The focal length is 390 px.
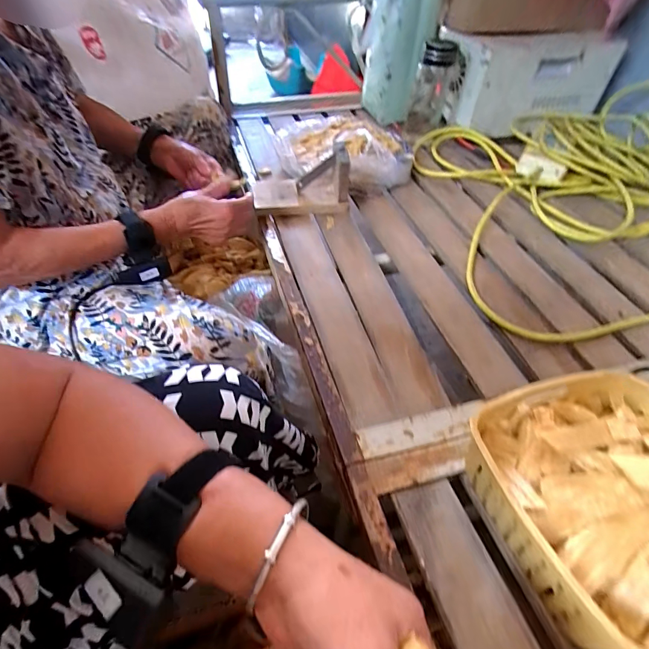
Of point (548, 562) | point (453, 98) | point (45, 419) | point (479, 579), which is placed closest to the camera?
point (45, 419)

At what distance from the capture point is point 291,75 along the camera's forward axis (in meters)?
1.75

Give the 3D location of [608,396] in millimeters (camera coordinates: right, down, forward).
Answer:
(259, 67, 370)

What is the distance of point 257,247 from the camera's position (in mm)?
717

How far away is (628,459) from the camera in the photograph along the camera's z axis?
306 mm

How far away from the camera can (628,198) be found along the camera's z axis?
674 mm

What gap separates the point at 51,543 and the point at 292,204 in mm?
539

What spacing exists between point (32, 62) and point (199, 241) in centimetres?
32.0

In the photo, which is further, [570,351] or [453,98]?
[453,98]

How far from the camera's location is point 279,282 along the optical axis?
557mm

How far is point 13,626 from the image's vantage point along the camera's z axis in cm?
25.8

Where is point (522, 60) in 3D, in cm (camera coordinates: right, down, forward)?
(36.9, -49.5, 76.6)

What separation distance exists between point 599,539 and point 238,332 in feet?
1.13

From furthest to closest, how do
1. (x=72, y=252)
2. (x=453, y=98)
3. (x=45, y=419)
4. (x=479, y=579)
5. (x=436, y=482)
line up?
1. (x=453, y=98)
2. (x=72, y=252)
3. (x=436, y=482)
4. (x=479, y=579)
5. (x=45, y=419)

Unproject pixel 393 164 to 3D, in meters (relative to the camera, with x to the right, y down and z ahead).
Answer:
(0.120, -0.283, 0.706)

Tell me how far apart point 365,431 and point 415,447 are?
0.170 feet

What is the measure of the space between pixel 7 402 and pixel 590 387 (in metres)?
0.46

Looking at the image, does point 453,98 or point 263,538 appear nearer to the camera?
point 263,538

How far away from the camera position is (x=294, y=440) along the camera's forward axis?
0.41 meters

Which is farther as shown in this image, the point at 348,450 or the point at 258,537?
the point at 348,450

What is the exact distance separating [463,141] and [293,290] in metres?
0.57

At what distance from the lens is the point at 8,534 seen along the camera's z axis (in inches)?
10.34

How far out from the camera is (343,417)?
0.41m
